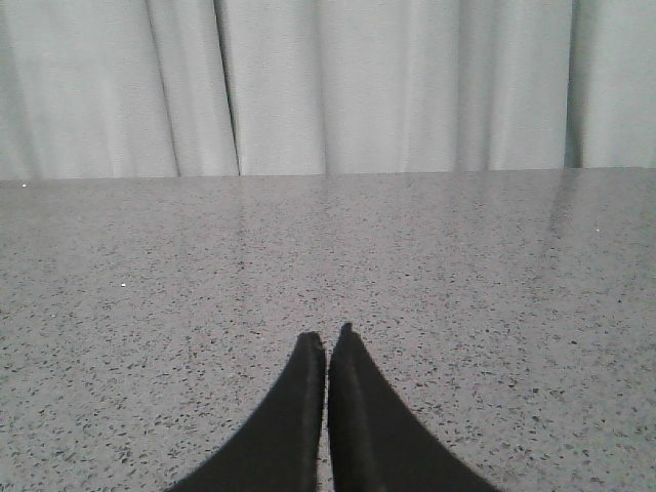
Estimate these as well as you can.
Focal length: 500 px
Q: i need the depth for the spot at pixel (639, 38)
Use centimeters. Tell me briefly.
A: Depth: 56.4 centimeters.
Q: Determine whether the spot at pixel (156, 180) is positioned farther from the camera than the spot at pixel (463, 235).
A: Yes
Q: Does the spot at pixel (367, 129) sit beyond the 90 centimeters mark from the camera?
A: No
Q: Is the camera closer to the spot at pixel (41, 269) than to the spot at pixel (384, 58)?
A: Yes
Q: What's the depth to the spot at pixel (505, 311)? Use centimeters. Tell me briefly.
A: Approximately 31.6 centimeters.
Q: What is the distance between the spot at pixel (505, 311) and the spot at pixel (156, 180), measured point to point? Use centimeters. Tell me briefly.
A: Estimated: 42.2 centimeters.
